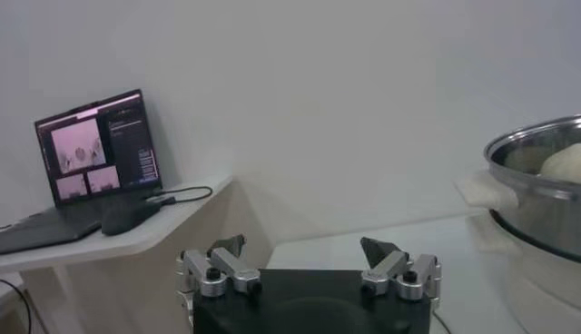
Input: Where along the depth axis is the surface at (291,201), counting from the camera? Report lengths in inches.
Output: Maybe 28.9 in.
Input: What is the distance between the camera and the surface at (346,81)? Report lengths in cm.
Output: That's 64.4 cm.
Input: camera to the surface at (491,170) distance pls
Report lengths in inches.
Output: Somewhere near 13.5 in.
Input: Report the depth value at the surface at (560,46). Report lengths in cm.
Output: Its depth is about 55.0 cm.
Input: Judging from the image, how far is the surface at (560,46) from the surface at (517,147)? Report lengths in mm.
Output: The distance is about 313 mm.
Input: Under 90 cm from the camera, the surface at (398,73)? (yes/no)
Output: Yes
